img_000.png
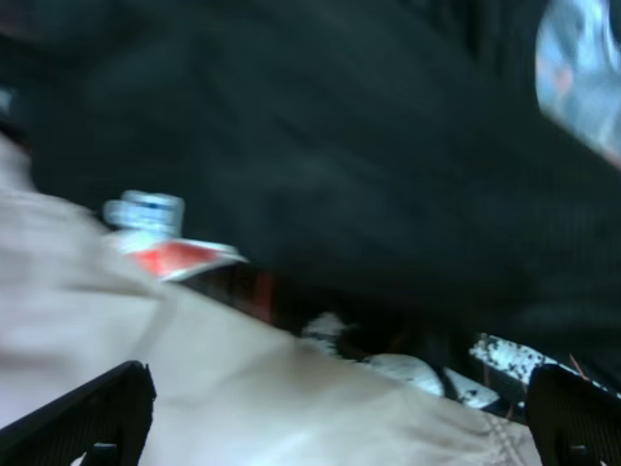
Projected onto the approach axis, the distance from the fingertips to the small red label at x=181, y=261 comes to 6.6 centimetres.
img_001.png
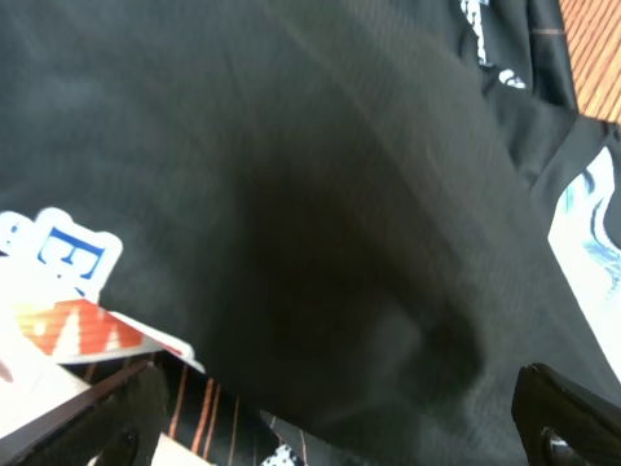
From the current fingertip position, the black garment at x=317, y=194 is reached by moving 0.5 centimetres to the left, 3.6 centimetres up and 2.7 centimetres forward.
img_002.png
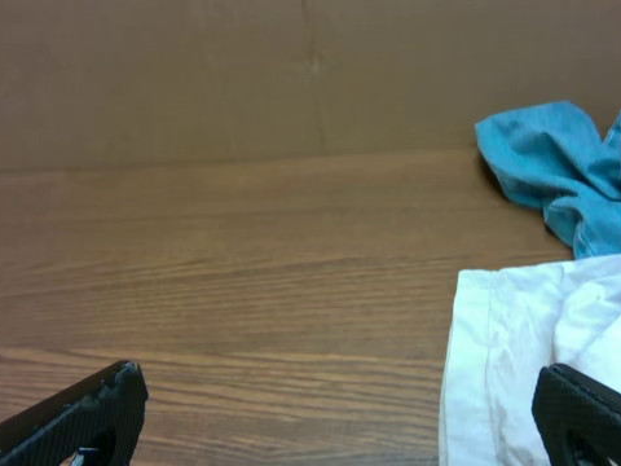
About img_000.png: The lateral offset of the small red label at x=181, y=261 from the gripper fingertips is 5.9 centimetres to the left.
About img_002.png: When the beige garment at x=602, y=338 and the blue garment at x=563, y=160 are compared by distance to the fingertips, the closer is the beige garment.
